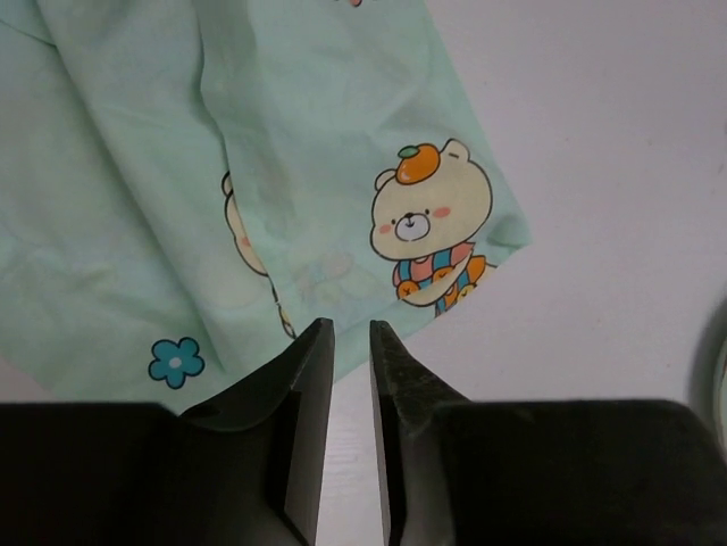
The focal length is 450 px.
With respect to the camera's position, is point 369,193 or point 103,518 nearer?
point 103,518

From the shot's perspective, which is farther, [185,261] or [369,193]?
[369,193]

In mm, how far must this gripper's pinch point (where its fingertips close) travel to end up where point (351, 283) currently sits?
100

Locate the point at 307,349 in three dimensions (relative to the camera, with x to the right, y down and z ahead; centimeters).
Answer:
(-1.5, 1.8, 11.1)

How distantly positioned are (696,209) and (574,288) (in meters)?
0.15

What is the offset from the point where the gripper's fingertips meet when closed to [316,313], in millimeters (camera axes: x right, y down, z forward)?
(-21, 2, 93)

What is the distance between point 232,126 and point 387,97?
0.09 metres

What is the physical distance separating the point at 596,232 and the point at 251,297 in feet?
0.82

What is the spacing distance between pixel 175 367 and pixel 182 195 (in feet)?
0.28

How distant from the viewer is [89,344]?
0.20 meters

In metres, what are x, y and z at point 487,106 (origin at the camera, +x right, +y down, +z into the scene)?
(0.075, -0.106, 0.272)

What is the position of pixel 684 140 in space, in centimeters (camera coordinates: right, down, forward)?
(25.1, -11.0, 34.8)

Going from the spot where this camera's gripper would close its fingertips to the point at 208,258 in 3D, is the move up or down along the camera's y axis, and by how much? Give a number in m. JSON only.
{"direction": "up", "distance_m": 0.026}

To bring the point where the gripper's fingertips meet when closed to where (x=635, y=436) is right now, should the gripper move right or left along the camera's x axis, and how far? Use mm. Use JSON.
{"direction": "right", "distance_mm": 25}

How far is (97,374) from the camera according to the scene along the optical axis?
0.21 metres

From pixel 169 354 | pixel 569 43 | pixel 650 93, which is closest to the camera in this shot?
pixel 169 354

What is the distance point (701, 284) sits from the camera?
379 millimetres

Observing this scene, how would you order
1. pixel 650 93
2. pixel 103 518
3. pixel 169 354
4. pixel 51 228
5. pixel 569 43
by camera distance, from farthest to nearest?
pixel 650 93 > pixel 569 43 > pixel 169 354 > pixel 51 228 > pixel 103 518

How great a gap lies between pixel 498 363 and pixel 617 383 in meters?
0.12

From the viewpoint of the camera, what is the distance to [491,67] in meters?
0.27

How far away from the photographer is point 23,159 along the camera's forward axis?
18.6cm

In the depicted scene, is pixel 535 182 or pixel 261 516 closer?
pixel 261 516

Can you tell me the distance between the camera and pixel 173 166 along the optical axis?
20.8 centimetres

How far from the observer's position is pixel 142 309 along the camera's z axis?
0.692 ft

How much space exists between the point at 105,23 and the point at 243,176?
0.279 ft

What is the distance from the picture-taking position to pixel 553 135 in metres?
0.30

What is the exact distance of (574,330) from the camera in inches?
12.77
